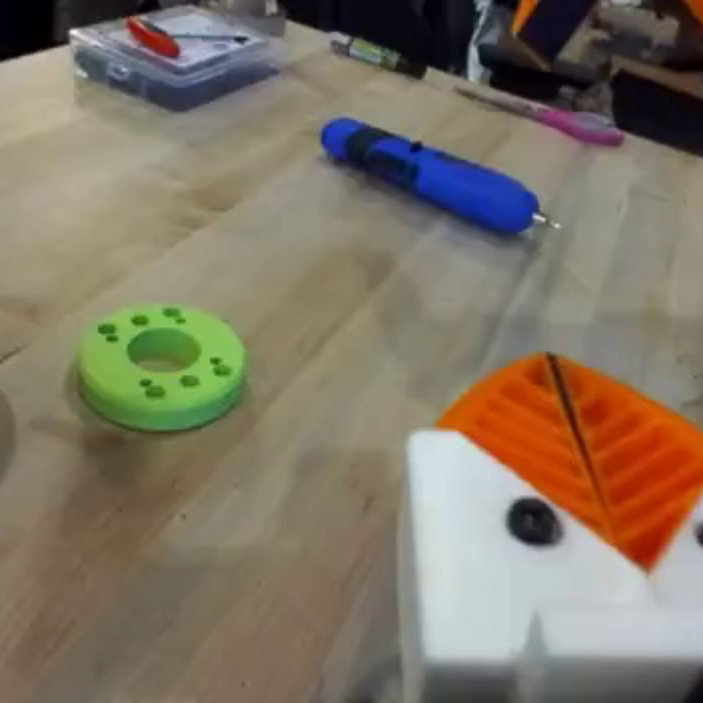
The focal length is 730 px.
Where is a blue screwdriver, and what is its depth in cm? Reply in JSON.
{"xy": [426, 174], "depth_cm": 61.7}
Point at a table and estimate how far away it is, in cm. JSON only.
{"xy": [278, 284], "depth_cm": 49.8}
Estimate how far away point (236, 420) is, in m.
0.390
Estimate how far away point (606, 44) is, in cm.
156.5
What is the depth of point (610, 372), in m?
0.494
